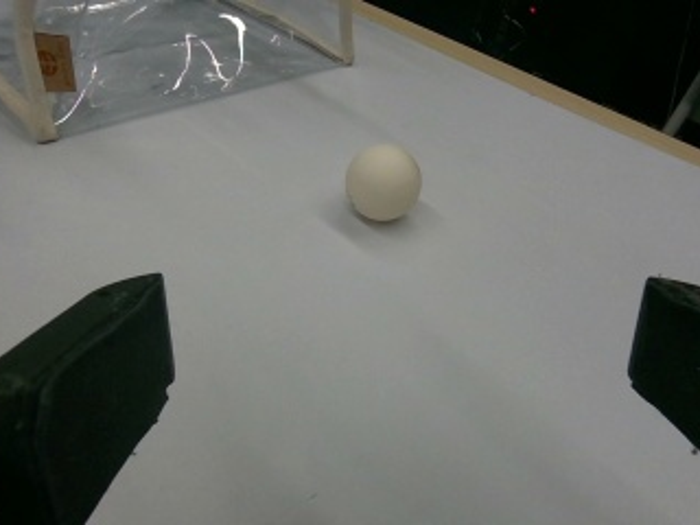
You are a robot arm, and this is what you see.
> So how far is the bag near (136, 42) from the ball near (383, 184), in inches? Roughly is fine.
11
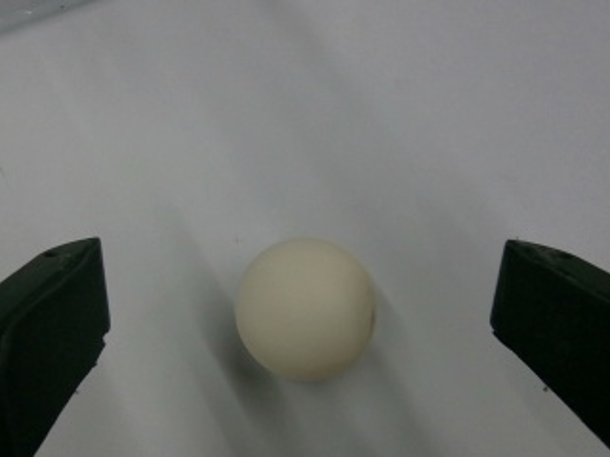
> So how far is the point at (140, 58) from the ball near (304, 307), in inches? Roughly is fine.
5
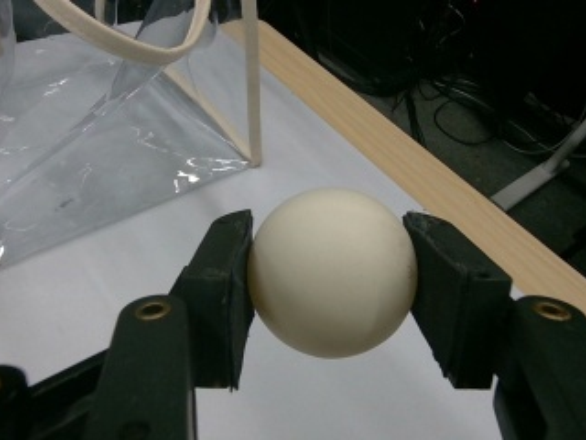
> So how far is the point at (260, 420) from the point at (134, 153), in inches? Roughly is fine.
10
